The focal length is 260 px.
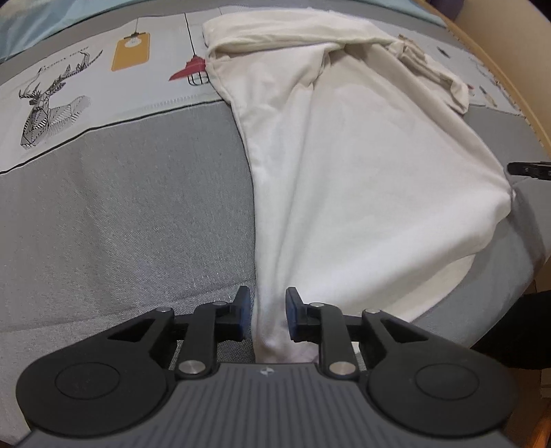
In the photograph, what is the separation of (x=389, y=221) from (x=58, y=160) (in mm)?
352

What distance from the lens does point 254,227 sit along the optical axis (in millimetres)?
208

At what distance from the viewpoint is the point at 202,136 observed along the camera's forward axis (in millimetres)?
234

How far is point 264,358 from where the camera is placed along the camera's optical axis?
158mm

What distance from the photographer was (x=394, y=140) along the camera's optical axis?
0.27 m

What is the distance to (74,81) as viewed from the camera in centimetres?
24.7

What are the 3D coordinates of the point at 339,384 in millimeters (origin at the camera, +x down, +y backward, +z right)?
(38, -54, 17)

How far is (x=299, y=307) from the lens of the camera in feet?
0.36

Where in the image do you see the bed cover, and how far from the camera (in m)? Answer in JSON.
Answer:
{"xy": [120, 214], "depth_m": 0.194}

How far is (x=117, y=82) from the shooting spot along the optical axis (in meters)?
0.25

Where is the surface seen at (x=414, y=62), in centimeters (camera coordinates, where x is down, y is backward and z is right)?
(-30.6, -33.6, 25.6)

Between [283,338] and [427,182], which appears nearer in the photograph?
[283,338]

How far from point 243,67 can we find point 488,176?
392 mm

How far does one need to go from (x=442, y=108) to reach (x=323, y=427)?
433 mm

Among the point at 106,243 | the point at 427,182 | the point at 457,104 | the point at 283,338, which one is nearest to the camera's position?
the point at 283,338

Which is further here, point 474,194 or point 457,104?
point 457,104

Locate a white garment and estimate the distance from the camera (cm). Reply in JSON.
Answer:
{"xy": [362, 165], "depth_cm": 24.4}

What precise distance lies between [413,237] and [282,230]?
128 millimetres

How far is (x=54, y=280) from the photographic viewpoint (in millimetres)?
163
